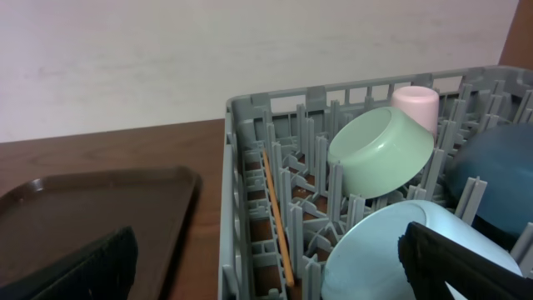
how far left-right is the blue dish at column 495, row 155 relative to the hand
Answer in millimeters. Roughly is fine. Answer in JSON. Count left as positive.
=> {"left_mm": -213}
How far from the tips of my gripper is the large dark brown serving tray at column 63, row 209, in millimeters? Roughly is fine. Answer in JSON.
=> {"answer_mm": 438}
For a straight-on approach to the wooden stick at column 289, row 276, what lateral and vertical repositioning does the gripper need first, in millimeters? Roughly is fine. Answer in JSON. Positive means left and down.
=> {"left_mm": -23, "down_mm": 142}
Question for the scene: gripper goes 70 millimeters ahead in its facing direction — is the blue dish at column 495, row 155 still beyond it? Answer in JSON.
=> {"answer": true}
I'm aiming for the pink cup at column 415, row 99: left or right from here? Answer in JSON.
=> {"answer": "right"}
